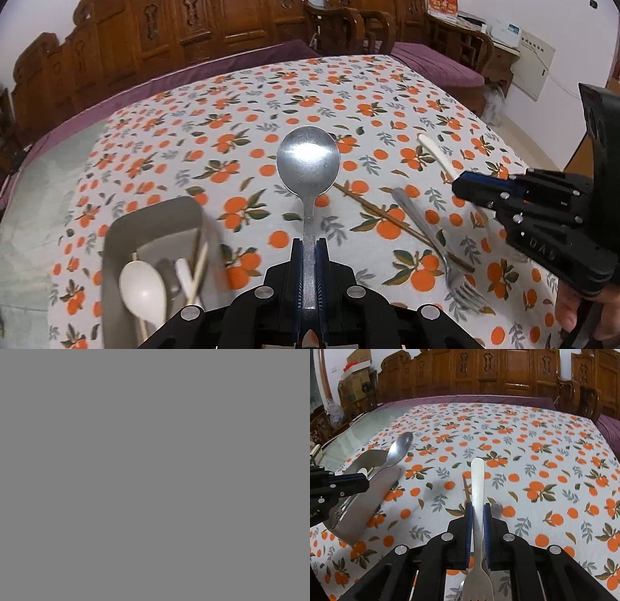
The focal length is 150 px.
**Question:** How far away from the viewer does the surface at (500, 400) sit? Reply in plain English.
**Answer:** I'd say 92.9cm.

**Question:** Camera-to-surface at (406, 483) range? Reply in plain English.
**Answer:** Depth: 29.3cm.

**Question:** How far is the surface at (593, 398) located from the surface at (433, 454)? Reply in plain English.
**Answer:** It comes to 76.7cm.

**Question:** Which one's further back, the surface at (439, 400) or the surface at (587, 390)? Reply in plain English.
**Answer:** The surface at (439, 400) is the more distant one.

